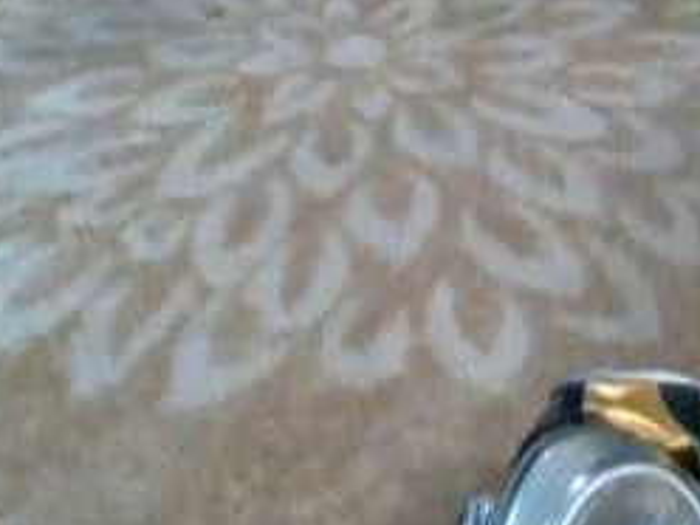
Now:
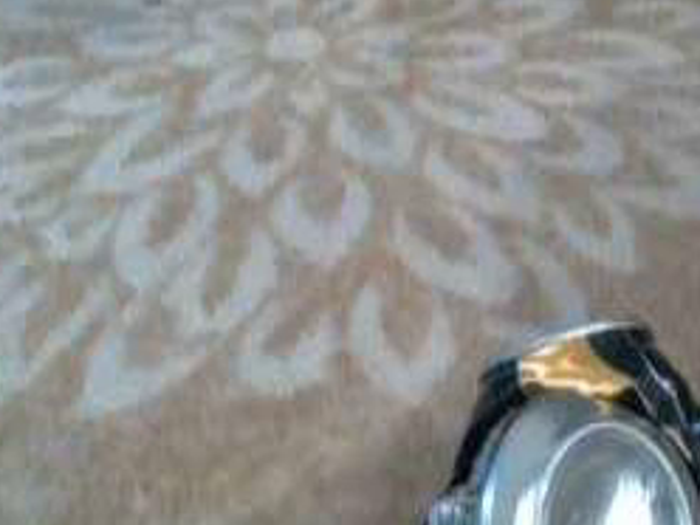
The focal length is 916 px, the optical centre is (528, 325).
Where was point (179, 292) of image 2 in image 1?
[258, 290]
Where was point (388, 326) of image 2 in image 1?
[463, 319]
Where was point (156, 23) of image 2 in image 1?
[219, 34]
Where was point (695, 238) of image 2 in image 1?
out of view
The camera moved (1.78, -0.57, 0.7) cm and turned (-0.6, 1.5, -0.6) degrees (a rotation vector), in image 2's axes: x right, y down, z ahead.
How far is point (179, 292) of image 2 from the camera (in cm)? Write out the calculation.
In image 1: (258, 290)
Lens distortion: small, but non-square pixels can throw off triangulation
Depth by eye ≈ 33.8 cm
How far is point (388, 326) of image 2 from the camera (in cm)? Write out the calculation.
In image 1: (463, 319)
Lens distortion: small
Corrected for the turn = (463, 319) rotated by (0.6, -1.5, 0.6) degrees = (439, 309)
Disparity in x = 439 - 388 = 51 px
Pixels from centre = 439 - 528 = -89 px
Depth = (focal length · move right - pixels from centre · move ahead) / disparity = (916 · 1.78 - (-89) · 0.7) / 51 = (1630.48 - (-62.3)) / 51 = 1692.78 / 51 = 33.2 cm
